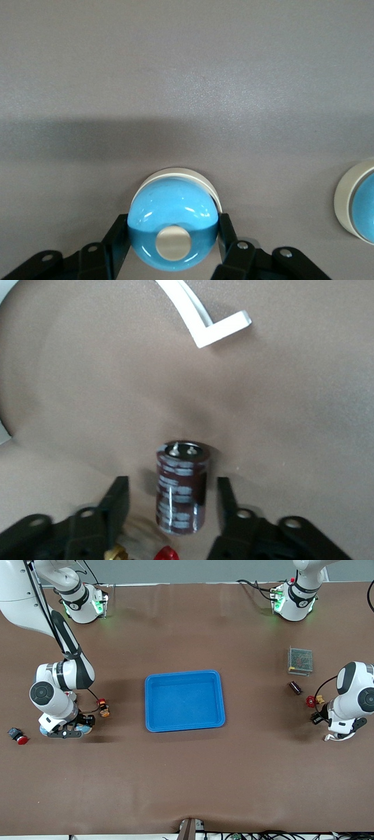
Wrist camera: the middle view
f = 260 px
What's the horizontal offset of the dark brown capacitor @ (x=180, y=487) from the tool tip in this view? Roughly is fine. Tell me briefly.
6 mm right, roughly.
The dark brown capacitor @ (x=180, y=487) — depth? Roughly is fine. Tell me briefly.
141 mm or so.
